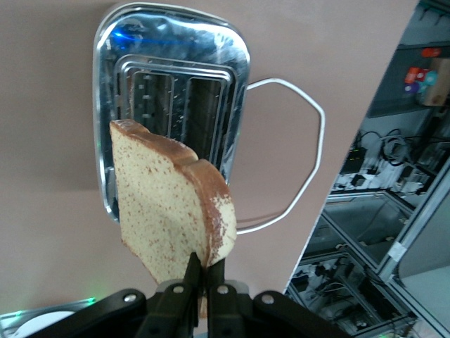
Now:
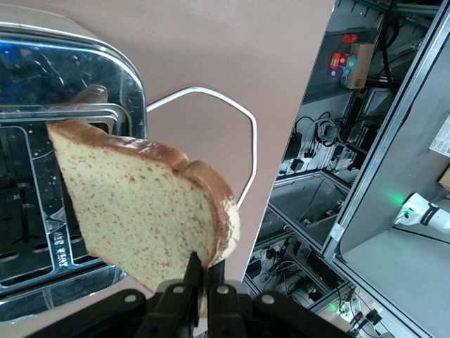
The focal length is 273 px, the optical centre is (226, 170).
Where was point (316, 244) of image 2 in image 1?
[372, 262]
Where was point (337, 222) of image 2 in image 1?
[397, 241]
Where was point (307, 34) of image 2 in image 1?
[383, 37]
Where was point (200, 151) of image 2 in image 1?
[271, 137]
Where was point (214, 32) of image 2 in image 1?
[297, 32]
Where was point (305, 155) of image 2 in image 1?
[368, 171]
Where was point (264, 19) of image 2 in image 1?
[343, 22]
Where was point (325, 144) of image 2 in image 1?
[391, 162]
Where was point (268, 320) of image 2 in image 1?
on the gripper
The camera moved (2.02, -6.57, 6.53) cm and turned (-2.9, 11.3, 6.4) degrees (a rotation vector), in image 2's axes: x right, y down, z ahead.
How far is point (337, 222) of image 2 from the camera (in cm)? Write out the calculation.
Same point in image 1: (397, 241)
Lens distortion: small
Corrected for the turn = (397, 241) rotated by (2.9, -11.3, -6.4) degrees = (334, 206)
Parallax in y = 206 - 222 = -16 px
Pixels from centre = 206 - 170 = 36 px
Depth = (focal length × move down - pixels from centre × move ahead) / parallax = (273 × (-6.57) - 36 × 6.53) / (-16) = (-1793.61 - 235.08) / (-16) = -2028.69 / (-16) = 126.8 cm
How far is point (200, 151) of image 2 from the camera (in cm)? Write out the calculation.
Same point in image 1: (271, 137)
Lens distortion: small
Corrected for the turn = (271, 137) rotated by (2.9, -11.3, -6.4) degrees = (212, 122)
Parallax in y = 122 - 151 = -29 px
Pixels from centre = 122 - 170 = -48 px
Depth = (focal length × move down - pixels from centre × move ahead) / parallax = (273 × (-6.57) - (-48) × 6.53) / (-29) = (-1793.61 - (-313.44)) / (-29) = -1480.17 / (-29) = 51.0 cm
